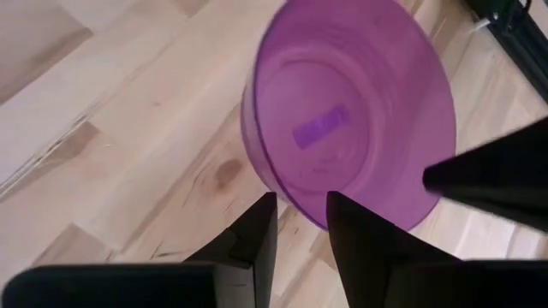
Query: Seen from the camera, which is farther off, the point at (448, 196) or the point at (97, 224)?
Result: The point at (97, 224)
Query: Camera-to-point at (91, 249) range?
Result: 0.208 m
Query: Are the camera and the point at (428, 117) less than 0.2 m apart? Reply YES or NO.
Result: YES
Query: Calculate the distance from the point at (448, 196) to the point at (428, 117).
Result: 0.050 m
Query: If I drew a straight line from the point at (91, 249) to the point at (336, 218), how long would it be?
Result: 0.205 m
